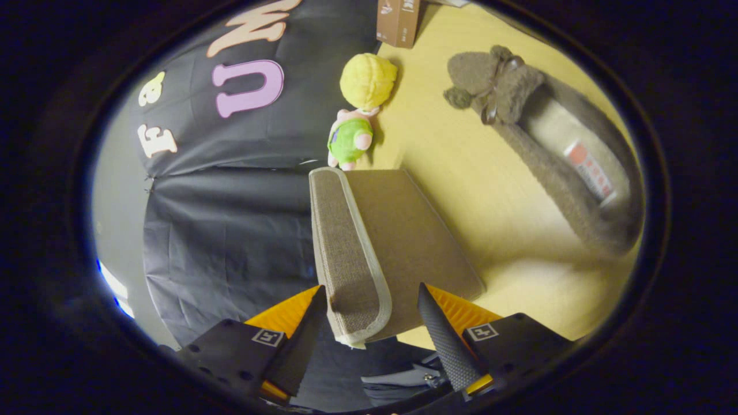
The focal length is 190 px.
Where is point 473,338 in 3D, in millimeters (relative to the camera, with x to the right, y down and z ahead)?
(47, 66, 61)

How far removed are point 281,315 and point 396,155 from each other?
0.452 m

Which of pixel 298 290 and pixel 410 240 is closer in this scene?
pixel 410 240

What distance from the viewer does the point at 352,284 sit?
15.9cm

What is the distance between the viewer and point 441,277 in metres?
0.204

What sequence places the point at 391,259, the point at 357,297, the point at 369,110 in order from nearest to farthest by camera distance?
the point at 357,297 → the point at 391,259 → the point at 369,110

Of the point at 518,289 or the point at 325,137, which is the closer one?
the point at 518,289

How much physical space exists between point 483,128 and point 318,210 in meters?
0.259

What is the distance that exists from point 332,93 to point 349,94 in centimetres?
31.9

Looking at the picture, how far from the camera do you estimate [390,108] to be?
1.457ft

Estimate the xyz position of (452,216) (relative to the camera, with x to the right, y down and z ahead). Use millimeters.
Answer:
(128, 2, 288)

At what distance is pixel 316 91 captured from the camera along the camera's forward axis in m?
0.592

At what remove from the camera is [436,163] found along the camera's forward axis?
12.77 inches

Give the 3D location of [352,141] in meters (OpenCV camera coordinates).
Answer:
(-0.059, -0.234, 0.485)

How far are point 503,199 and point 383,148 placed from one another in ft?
1.304

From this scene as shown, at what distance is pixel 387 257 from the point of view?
0.669ft

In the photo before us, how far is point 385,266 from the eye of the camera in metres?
0.194

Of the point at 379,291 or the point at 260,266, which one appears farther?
the point at 260,266

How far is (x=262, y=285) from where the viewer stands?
2.141 ft

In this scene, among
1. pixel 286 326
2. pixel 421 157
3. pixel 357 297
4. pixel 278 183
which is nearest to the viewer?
pixel 286 326

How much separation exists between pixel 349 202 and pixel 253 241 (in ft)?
2.354

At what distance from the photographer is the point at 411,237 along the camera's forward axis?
238 millimetres

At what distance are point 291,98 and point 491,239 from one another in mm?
860
